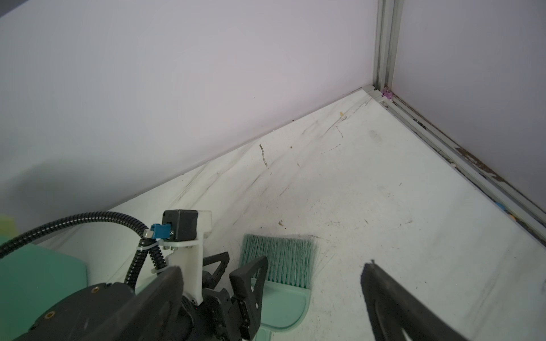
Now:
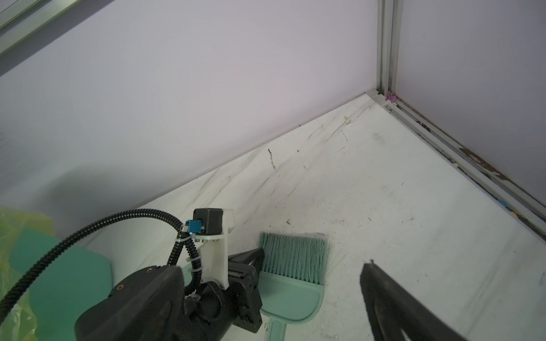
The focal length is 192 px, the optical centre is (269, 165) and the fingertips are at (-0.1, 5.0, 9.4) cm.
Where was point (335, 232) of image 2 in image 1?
[330, 235]
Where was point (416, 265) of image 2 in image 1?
[415, 271]
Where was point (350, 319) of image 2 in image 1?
[346, 329]
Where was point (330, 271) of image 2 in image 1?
[322, 277]
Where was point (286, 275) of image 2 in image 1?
[270, 279]
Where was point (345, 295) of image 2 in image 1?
[340, 303]
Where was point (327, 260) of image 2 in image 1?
[314, 263]
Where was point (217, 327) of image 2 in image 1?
out of view
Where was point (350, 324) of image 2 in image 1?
[346, 334]
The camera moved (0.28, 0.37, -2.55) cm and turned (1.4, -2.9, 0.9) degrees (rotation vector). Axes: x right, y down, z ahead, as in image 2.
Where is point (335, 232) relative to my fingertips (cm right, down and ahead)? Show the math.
In image 1: (330, 235)
Lens distortion: small
Corrected for the turn = (330, 235) rotated by (-1.4, 2.9, -0.9) degrees = (343, 241)
Parallax in y = 241 − 232 = 9 px, too small to triangulate
Estimated depth ≈ 31.8 cm
Right of the camera ≈ 11.0 cm
Down from the camera ≈ 10.5 cm
Offset = (right, down, depth) − fingertips = (11.0, 10.5, 31.8) − (-0.1, 5.0, 9.4) = (11.1, 5.5, 22.4) cm
Between the fingers? no
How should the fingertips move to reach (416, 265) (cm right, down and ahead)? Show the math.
In image 1: (415, 271)
Lens distortion: small
Corrected for the turn = (415, 271) rotated by (-1.4, 2.9, -0.9) degrees = (435, 279)
Parallax in x = 435 − 416 = 19 px
Pixels from centre = 435 − 269 = 166 px
Depth = (focal length × move right − pixels from centre × move ahead) ÷ parallax = (192 × 0.28 − 166 × (-2.55)) ÷ 19 = (53.76 − (-423.3)) ÷ 19 = 477.06 ÷ 19 = 25.1 cm
Right of the camera ≈ 19.2 cm
Down from the camera ≈ 12.4 cm
Offset = (right, down, depth) − fingertips = (19.2, 12.4, 25.1) − (-0.1, 5.0, 9.4) = (19.3, 7.4, 15.7) cm
Between the fingers? no
